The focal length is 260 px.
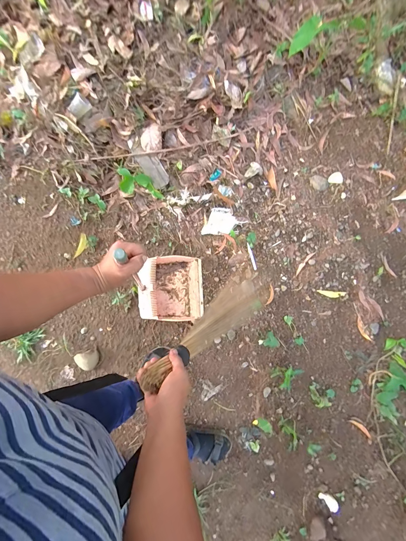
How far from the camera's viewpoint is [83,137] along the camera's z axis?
1212 mm

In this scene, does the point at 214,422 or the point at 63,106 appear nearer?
the point at 214,422

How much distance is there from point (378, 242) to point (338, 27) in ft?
3.114

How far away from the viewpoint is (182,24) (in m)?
1.186

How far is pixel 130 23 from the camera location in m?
1.177

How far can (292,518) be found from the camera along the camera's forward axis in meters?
0.985

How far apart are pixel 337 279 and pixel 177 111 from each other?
1.025 meters

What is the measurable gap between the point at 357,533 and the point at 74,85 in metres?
2.174

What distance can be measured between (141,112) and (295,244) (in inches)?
36.10

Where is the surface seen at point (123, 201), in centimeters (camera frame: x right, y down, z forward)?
(-37.2, -32.2, 122.4)

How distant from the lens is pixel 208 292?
1.146 m

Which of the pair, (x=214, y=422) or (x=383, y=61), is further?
(x=383, y=61)

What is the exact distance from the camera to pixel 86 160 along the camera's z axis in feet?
4.028

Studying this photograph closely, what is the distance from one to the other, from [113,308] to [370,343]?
110.1cm

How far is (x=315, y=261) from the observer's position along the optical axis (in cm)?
115.9

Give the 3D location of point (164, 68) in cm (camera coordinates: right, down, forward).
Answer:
(-17.4, -92.5, 119.9)

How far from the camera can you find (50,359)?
45.96 inches

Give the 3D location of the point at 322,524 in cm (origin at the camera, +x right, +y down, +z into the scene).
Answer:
(44.1, 93.8, 96.6)

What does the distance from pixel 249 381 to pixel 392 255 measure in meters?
0.844

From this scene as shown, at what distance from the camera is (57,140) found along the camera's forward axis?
48.74 inches

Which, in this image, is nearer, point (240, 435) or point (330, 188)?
point (240, 435)
